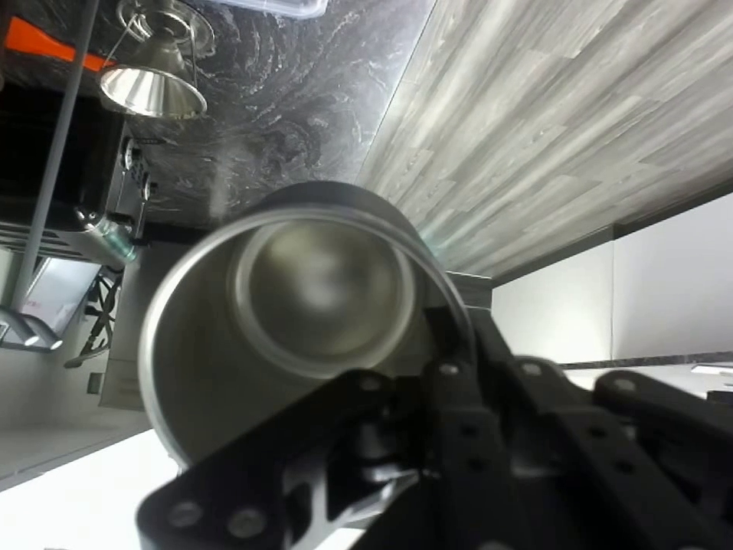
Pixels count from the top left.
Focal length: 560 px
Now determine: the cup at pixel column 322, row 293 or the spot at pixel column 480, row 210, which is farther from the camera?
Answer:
the spot at pixel column 480, row 210
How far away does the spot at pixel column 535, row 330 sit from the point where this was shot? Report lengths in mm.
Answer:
around 4044 millimetres
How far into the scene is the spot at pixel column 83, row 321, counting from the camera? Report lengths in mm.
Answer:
around 1414 millimetres
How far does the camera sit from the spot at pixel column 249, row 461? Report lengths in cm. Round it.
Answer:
around 9 centimetres
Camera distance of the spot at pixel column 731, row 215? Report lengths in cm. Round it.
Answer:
around 258 centimetres
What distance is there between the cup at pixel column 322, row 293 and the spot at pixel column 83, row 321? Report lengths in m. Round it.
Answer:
around 1.39 metres
